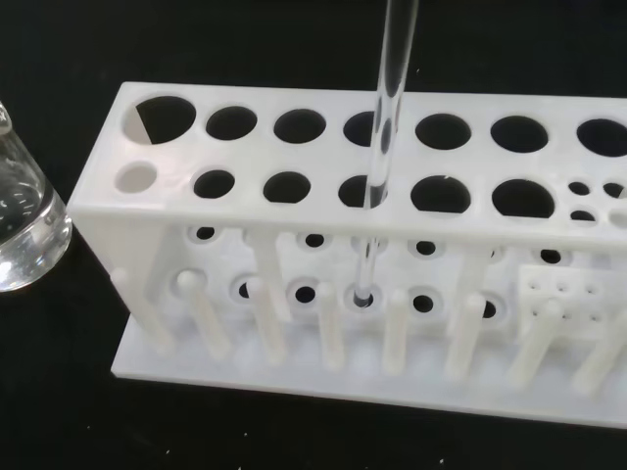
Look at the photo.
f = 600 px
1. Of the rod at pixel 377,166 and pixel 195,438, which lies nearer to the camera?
rod at pixel 377,166
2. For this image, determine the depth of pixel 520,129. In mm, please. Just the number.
239
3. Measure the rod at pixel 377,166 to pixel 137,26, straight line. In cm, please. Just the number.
29.9
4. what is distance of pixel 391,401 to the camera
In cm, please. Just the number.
26.1
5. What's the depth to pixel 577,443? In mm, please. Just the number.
249
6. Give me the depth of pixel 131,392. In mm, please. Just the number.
275
